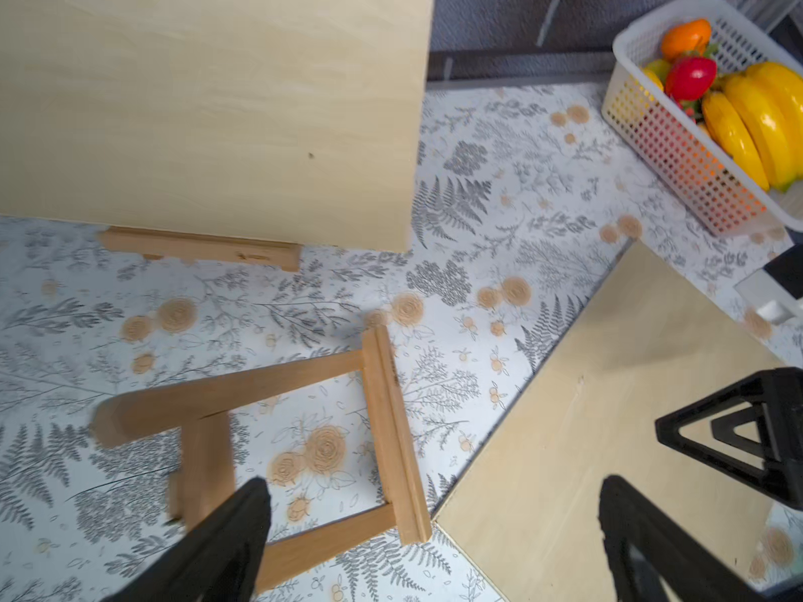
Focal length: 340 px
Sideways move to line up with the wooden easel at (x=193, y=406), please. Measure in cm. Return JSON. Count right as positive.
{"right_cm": -12.2}
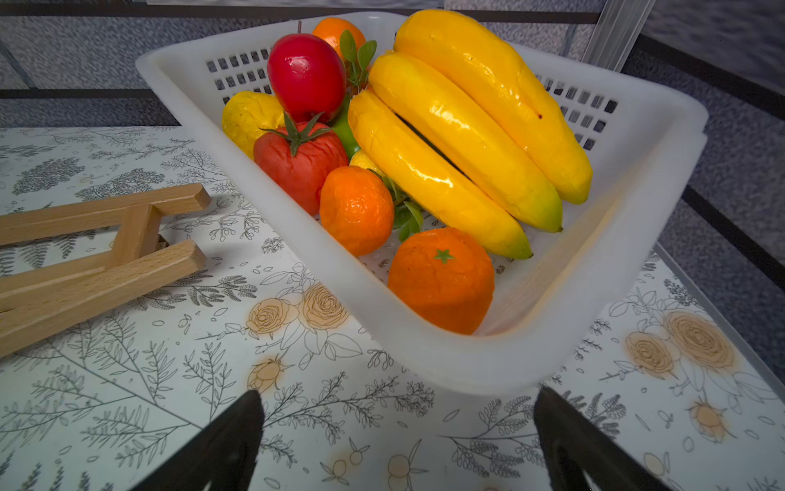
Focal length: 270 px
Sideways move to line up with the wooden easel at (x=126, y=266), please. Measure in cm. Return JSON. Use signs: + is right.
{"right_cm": -17.5}
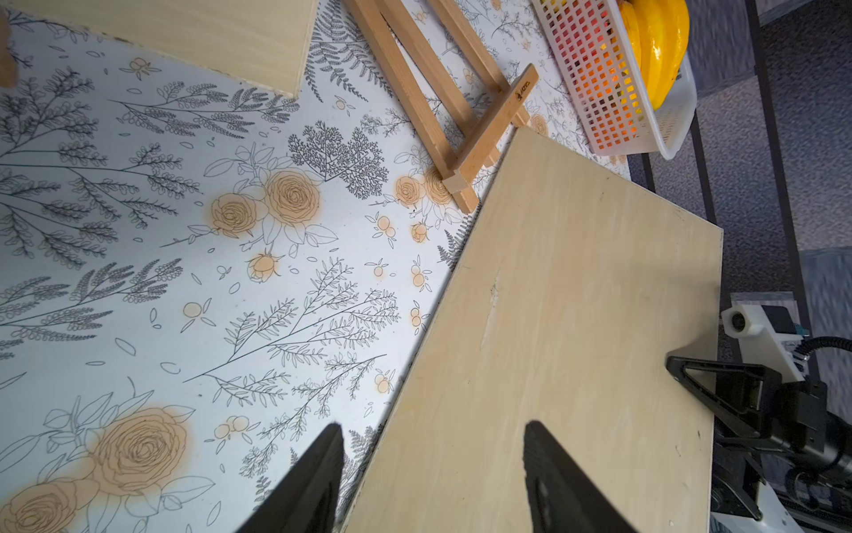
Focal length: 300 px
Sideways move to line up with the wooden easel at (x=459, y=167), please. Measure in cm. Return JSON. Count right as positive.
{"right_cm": 2.9}
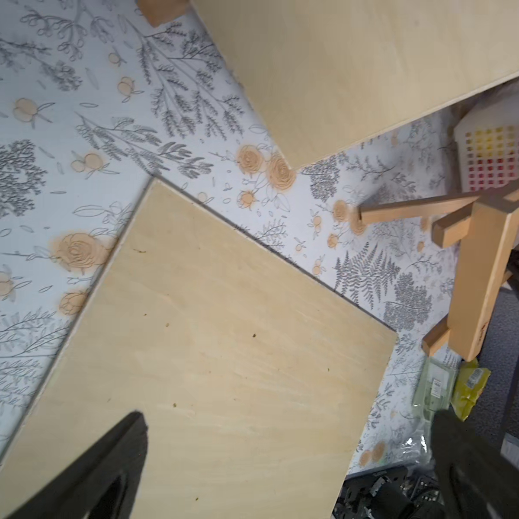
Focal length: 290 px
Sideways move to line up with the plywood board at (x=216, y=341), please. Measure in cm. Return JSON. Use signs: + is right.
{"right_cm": -7.3}
